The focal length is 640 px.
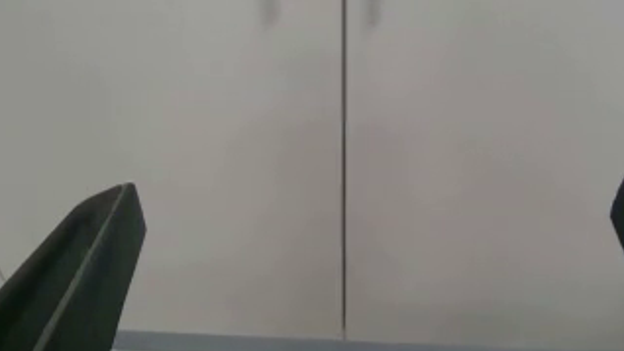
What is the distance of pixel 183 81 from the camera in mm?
548

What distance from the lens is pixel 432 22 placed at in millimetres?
495

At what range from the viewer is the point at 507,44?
0.499 metres

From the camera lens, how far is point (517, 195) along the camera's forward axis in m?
0.588

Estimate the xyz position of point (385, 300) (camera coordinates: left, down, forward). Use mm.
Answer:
(-80, 141, 696)

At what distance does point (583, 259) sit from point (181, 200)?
0.410m

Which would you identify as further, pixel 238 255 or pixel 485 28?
pixel 238 255

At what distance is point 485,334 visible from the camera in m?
0.714

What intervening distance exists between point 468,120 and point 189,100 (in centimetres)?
24.0

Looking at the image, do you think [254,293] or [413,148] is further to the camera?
[254,293]

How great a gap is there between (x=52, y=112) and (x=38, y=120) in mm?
19

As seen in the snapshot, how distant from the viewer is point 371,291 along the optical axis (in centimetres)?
68.9

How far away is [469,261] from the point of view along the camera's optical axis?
2.124 feet

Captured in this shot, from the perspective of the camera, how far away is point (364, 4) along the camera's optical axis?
49.1 centimetres

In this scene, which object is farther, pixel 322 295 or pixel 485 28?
pixel 322 295

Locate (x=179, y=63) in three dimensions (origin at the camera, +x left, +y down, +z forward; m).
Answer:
(0.111, -0.091, 0.538)

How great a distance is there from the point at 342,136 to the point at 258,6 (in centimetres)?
13.4
